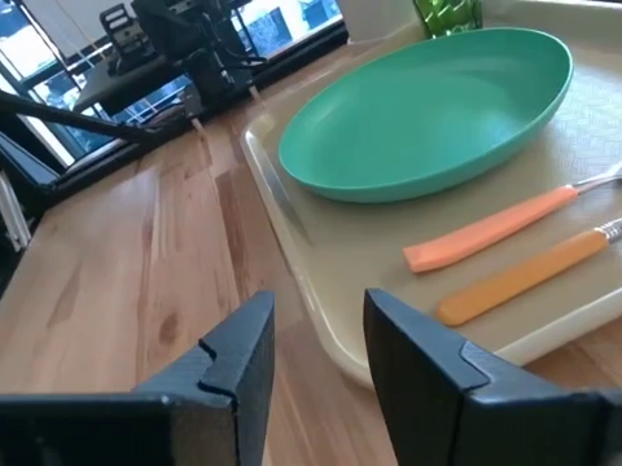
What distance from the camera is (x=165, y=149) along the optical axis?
67.8 cm

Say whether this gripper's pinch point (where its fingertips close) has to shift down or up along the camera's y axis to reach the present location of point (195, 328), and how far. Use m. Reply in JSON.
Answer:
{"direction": "down", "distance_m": 0.056}

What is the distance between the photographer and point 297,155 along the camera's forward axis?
41.7 centimetres

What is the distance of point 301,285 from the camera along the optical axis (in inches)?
11.47

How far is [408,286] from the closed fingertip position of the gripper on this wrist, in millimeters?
175

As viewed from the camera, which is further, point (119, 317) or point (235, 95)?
point (235, 95)

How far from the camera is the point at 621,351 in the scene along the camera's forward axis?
202 mm

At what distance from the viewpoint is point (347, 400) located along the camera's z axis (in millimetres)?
236

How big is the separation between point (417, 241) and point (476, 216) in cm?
4.2

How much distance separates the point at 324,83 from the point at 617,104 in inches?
12.67

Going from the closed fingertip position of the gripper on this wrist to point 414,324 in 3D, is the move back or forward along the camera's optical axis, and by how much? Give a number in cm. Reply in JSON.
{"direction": "back", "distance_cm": 2.4}

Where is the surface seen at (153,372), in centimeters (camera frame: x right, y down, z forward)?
(-11.9, 10.5, 31.0)

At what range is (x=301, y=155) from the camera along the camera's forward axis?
420mm

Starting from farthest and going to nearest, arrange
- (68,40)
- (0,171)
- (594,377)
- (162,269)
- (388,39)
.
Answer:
1. (68,40)
2. (0,171)
3. (388,39)
4. (162,269)
5. (594,377)

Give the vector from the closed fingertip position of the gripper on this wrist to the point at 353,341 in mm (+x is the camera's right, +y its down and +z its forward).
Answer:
(22, 46, 145)

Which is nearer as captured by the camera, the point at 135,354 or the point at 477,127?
the point at 135,354

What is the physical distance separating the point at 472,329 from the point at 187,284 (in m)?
0.246

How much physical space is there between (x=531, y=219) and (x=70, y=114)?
2.198 ft

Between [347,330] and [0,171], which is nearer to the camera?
[347,330]

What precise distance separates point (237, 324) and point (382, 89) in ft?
1.433

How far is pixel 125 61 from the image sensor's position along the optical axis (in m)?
0.985

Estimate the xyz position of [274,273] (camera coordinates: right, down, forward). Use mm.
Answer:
(-30, 33, 341)

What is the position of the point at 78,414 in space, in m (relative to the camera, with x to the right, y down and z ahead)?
(-0.019, 0.015, 0.033)

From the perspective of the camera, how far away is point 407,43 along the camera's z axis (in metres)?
0.546

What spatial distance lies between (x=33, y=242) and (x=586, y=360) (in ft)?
2.263

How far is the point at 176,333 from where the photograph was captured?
1.092 ft

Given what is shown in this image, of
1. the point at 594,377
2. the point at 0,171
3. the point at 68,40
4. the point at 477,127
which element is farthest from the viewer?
the point at 68,40
